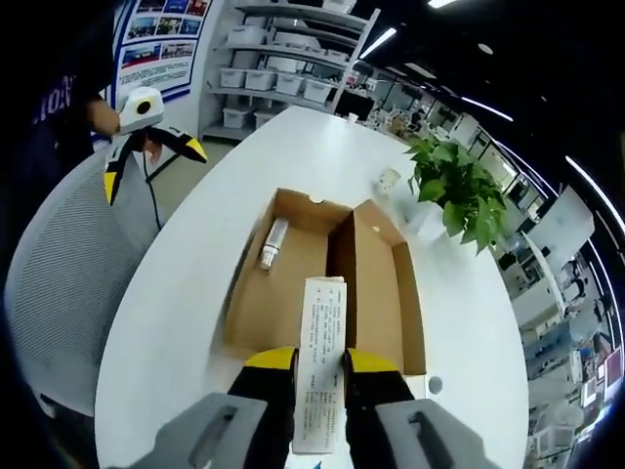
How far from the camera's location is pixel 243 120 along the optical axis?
197.6cm

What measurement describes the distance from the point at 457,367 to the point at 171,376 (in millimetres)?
546

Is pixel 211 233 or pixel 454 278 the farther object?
pixel 454 278

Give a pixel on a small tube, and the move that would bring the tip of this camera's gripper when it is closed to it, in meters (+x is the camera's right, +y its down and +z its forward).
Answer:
(272,245), offset (-0.096, -0.068, 0.226)

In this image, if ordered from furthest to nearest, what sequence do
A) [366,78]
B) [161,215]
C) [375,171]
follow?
[366,78] → [375,171] → [161,215]

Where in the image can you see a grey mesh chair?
[68,284]

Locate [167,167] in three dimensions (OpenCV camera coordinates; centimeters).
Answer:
(-156.4, -87.2, 152.3)

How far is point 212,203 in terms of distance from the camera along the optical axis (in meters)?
0.410

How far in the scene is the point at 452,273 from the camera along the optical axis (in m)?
0.537

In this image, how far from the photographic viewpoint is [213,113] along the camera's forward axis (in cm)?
187.1

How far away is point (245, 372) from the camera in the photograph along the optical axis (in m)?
0.078

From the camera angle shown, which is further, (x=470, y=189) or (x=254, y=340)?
(x=470, y=189)

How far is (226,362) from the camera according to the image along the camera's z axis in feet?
0.787

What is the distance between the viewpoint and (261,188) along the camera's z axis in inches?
19.38

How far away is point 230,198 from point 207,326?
0.298m

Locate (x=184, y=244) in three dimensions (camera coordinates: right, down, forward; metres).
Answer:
(-0.259, -0.016, 0.326)

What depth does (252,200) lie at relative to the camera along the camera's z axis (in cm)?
45.3

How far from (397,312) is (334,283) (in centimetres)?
28.6

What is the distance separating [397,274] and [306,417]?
37.5 cm
